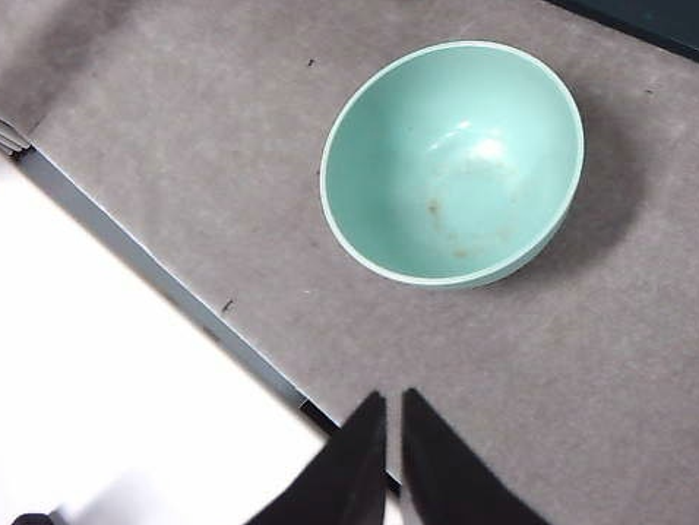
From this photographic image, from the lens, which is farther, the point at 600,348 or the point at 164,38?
the point at 164,38

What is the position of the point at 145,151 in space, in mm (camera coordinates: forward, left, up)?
(438, 132, 72)

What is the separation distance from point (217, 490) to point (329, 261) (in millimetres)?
131

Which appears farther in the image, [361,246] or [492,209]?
[492,209]

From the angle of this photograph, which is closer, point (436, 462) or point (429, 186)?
point (436, 462)

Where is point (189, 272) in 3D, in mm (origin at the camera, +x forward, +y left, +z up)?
(393, 93, -6)

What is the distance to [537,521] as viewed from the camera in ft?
0.255

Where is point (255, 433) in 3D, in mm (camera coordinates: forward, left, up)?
(344, 48, -88)

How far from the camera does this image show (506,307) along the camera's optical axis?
12.44 inches

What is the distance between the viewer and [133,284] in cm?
40.6

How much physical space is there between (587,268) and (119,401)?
0.865ft

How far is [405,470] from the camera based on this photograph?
0.350ft

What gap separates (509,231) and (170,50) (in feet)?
0.902

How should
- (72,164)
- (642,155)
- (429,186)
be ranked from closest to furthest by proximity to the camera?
(642,155)
(429,186)
(72,164)

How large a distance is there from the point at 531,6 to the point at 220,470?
302 mm

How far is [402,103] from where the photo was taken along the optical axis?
33.0 cm

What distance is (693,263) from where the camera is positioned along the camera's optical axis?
0.289 meters

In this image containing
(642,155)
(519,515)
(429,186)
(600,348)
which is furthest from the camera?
(429,186)

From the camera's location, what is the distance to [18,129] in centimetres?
48.9

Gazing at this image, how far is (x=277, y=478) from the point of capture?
13.04 inches

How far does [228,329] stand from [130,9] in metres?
0.265

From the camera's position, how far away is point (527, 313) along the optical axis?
0.311 metres

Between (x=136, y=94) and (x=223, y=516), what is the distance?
282 millimetres
